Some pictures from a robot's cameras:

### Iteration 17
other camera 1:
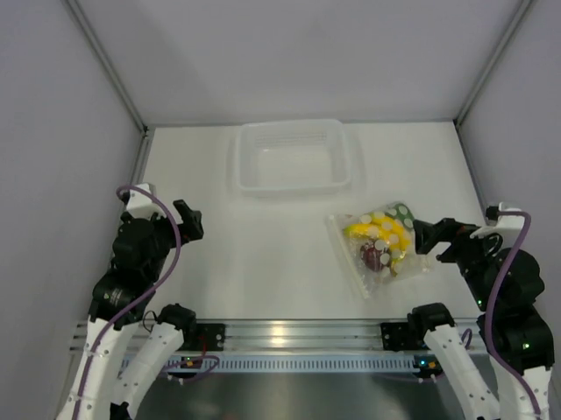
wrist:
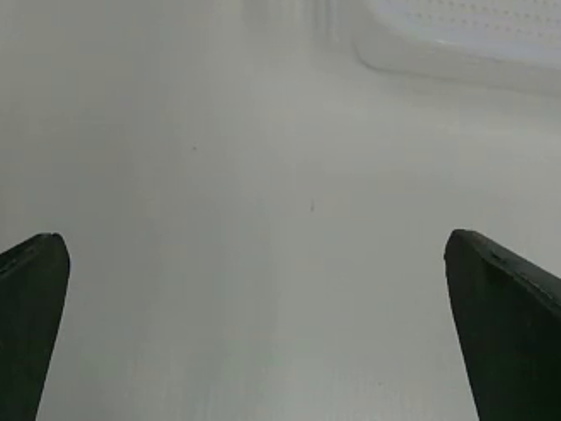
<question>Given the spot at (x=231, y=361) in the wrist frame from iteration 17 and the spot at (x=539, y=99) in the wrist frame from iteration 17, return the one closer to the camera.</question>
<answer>the spot at (x=231, y=361) in the wrist frame from iteration 17</answer>

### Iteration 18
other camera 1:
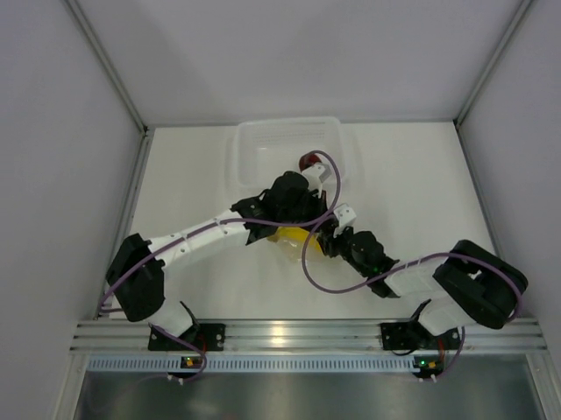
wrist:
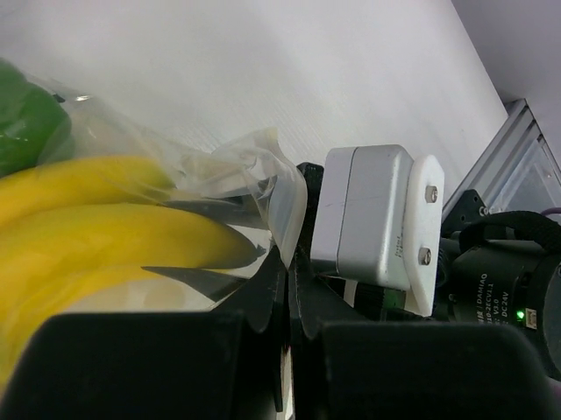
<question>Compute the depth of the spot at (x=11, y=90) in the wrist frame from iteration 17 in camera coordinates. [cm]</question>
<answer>40.5 cm</answer>
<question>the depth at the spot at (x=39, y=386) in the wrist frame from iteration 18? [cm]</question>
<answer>3.0 cm</answer>

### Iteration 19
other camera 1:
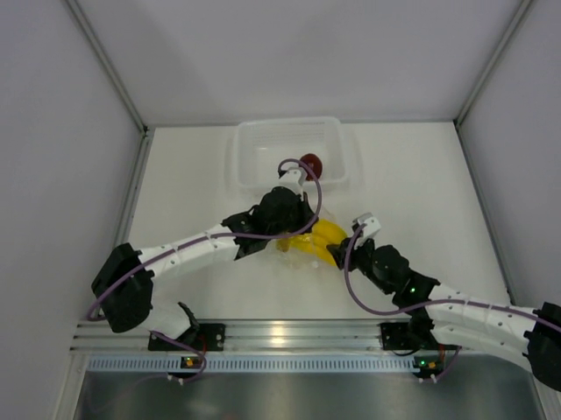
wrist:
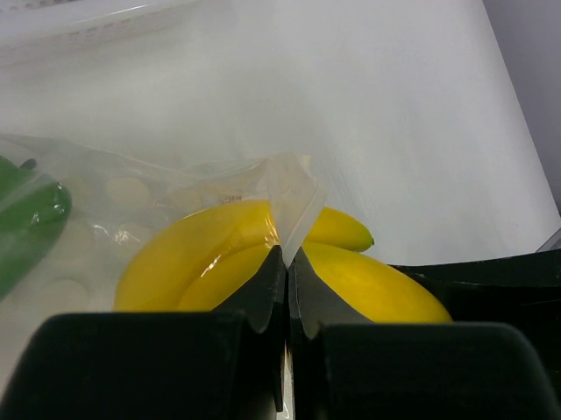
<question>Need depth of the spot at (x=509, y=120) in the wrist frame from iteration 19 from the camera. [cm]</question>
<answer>49.6 cm</answer>
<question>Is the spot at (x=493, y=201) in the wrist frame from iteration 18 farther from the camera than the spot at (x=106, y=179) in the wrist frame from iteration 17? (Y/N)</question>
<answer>Y</answer>
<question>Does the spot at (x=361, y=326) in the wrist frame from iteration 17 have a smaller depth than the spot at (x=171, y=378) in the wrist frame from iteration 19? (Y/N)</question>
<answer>N</answer>
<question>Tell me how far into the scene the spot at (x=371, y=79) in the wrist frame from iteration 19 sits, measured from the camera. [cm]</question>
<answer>38.4 cm</answer>
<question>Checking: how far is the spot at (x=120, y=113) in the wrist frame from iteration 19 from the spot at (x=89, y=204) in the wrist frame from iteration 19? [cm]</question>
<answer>7.5 cm</answer>
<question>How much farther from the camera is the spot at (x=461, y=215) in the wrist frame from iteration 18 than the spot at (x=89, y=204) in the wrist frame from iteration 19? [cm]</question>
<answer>20.9 cm</answer>
